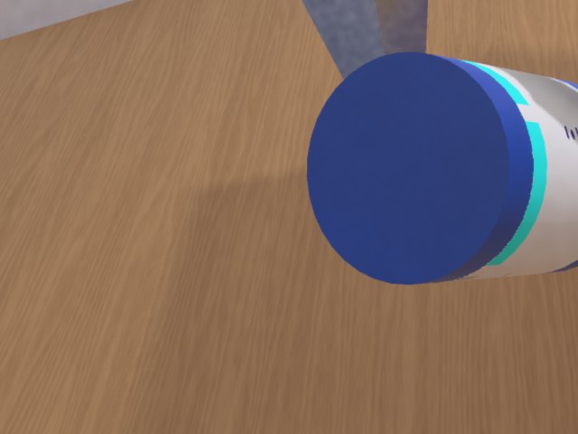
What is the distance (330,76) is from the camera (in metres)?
3.002

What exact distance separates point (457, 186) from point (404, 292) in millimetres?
1889

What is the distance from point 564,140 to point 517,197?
35 millimetres

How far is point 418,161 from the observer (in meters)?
0.373

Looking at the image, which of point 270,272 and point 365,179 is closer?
point 365,179

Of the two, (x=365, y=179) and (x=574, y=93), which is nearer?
(x=365, y=179)

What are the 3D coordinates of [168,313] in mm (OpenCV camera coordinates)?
(-211, 168, 2390)

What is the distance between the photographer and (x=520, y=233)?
376 millimetres

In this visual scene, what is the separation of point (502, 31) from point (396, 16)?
8.403 feet

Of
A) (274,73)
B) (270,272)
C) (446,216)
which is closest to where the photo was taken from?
(446,216)

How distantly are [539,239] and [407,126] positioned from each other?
0.052m

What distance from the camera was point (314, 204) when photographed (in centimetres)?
39.2

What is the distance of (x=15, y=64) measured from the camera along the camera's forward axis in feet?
11.787

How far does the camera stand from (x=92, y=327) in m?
2.419

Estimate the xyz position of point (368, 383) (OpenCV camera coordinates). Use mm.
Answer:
(120, 253, 2072)

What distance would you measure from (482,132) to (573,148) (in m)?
0.044

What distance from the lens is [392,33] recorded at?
1.463ft

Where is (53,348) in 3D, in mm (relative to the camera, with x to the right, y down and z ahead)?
(-413, 231, 2398)

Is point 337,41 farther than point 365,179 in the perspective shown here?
Yes

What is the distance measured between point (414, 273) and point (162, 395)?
1.855 m

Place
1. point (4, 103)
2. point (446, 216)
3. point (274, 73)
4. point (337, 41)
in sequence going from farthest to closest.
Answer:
point (4, 103) → point (274, 73) → point (337, 41) → point (446, 216)

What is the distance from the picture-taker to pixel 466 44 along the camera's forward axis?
294.6cm

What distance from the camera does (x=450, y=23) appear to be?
10.040 feet
